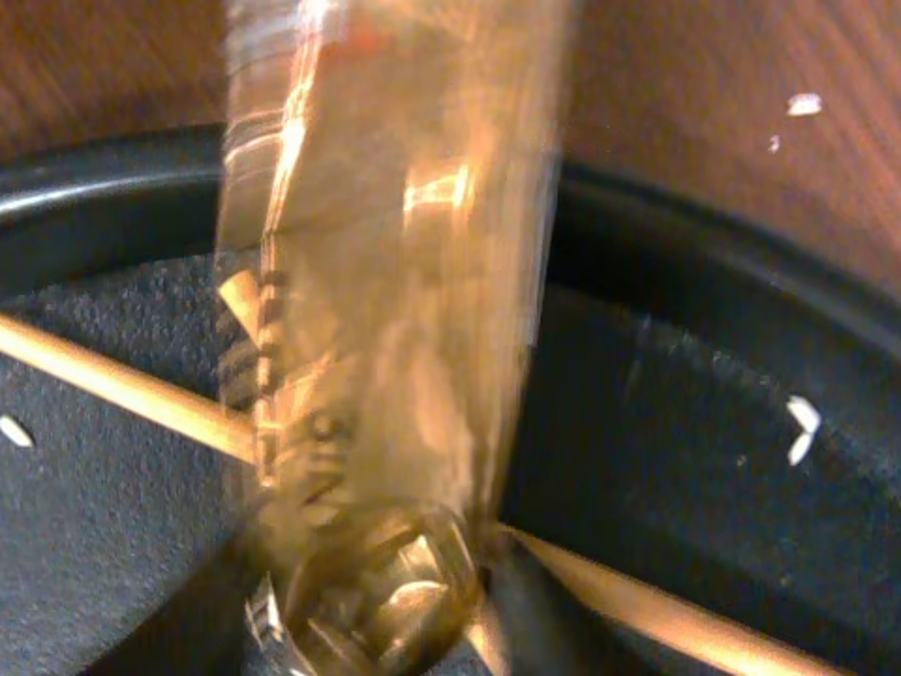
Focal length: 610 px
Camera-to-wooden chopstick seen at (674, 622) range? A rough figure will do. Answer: Approx. 11 cm.
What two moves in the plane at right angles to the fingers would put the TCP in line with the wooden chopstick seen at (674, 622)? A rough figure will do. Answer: 5 cm to the right, 2 cm down.
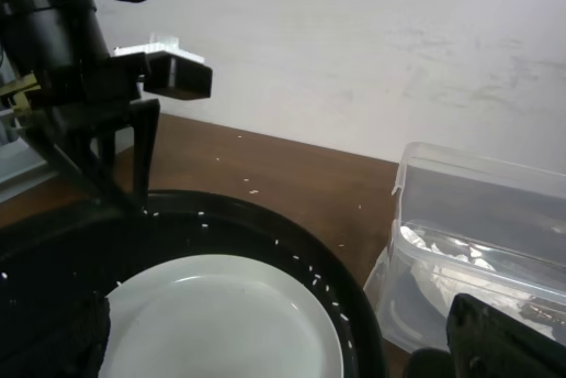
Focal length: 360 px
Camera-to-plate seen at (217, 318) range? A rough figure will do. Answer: Approx. 29 cm.
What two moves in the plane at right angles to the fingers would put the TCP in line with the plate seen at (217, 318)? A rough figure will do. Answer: 5 cm to the left, 15 cm down.
